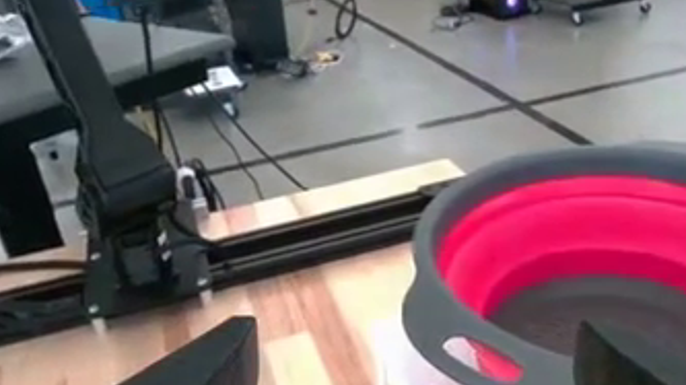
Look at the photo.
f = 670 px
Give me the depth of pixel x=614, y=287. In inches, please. 15.1 inches, roughly.
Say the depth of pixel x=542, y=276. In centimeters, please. Depth: 39.1 centimeters.
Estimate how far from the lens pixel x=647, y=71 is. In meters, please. 3.629 meters, roughly.
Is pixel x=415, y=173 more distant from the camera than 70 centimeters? Yep
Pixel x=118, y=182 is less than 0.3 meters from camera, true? Nope
